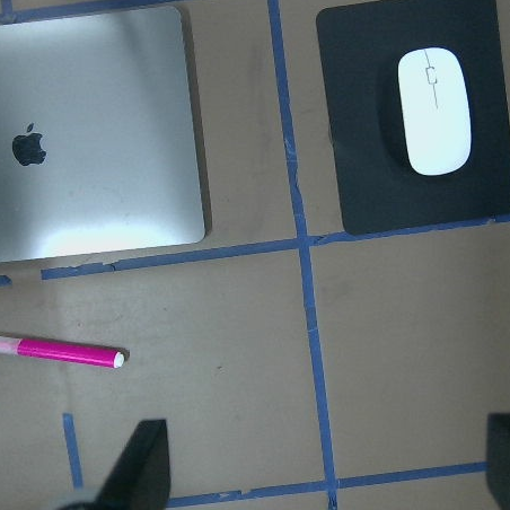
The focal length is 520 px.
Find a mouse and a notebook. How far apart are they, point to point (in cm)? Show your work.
Mouse: at (432, 87), depth ≈ 46.2 cm
Notebook: at (59, 140), depth ≈ 48.6 cm
Gap across the image ≈ 34.2 cm
Depth gap = 48.6 - 46.2 = 2.4 cm
Distance = √(gap across the image² + depth gap²) = √(34.2² + 2.4²) = 34.3 cm
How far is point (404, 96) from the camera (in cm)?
46.3
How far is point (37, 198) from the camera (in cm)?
48.9
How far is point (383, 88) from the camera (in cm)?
48.6
